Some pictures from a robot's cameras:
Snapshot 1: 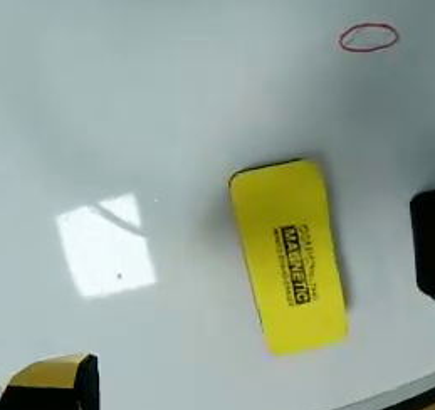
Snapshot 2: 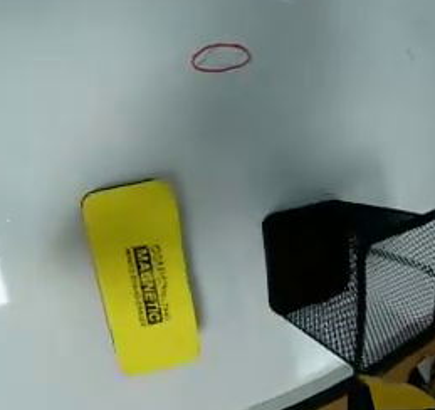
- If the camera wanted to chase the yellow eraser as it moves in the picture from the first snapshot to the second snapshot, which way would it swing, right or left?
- left
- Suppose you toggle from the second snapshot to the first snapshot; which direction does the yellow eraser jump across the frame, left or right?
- right
